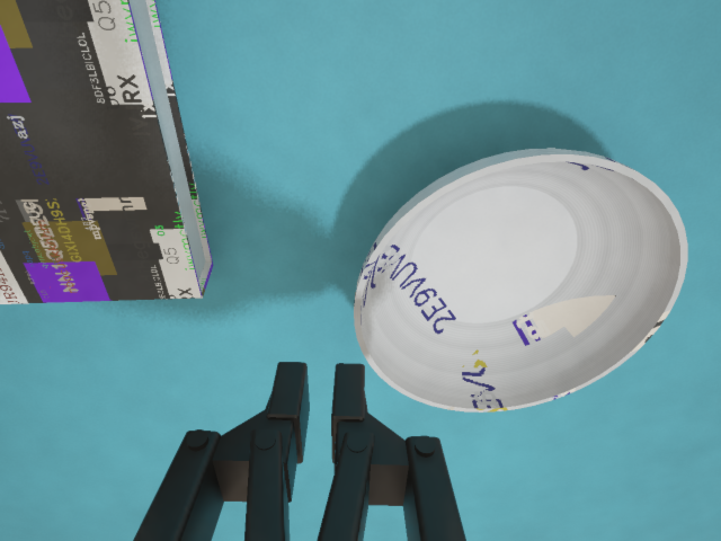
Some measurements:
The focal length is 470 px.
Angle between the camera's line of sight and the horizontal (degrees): 54
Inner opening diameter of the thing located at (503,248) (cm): 9
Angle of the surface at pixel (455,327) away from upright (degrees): 56
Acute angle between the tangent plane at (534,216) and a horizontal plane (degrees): 0
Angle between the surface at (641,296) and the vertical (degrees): 26
